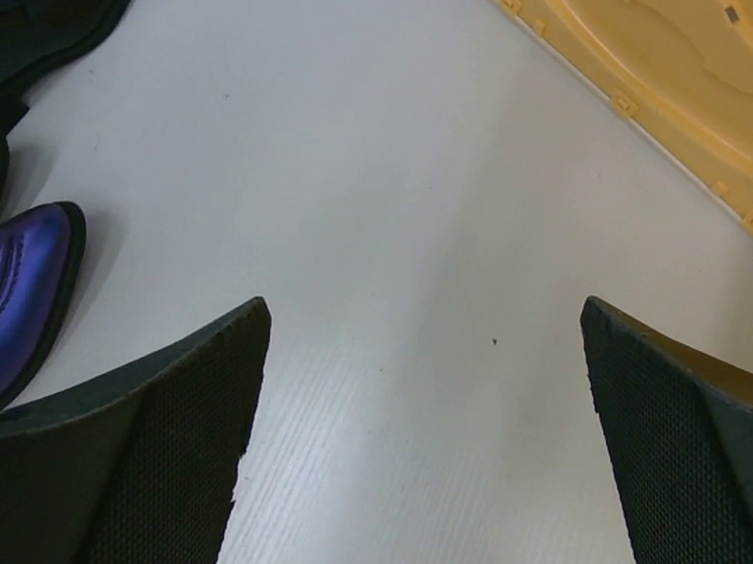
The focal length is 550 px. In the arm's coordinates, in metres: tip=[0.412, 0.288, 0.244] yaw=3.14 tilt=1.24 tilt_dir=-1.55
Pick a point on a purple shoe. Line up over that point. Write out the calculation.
Purple shoe: at (32, 254)
Where the gripper would land: (452, 390)
Error right in the image ≈ -0.278 m
Error up in the image ≈ 0.088 m
Image right, in the arm's axes = (cos(yaw), sin(yaw)) = (cos(3.14), sin(3.14)) = (-1.000, 0.002)
Image up, in the arm's axes = (-sin(yaw), cos(yaw)) = (-0.002, -1.000)
Move = error right * image right + error up * image up = -0.278 * (-1.000, 0.002) + 0.088 * (-0.002, -1.000) = (0.278, -0.089) m
New position = tip + move = (0.412, 0.288) + (0.278, -0.089) = (0.690, 0.199) m
Distance to move = sqrt(0.278^2 + (-0.089)^2) = 0.292 m
Lined up to begin with (within 0.02 m)? 0.292 >= 0.02, so no
